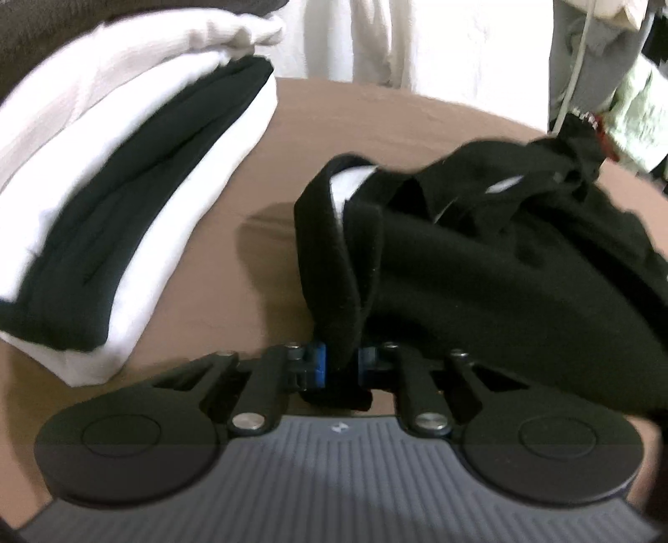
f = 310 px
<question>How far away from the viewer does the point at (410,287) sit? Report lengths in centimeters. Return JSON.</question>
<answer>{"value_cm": 15.9}</answer>
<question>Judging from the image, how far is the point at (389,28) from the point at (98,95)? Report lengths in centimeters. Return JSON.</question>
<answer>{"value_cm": 68.8}</answer>
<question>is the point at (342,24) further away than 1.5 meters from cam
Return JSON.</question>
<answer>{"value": false}</answer>
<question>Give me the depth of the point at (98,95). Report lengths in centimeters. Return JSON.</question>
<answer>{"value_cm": 11.9}</answer>
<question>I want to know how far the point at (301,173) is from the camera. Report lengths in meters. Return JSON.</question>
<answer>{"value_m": 0.263}</answer>
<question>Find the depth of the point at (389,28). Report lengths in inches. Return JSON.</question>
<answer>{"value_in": 22.1}</answer>
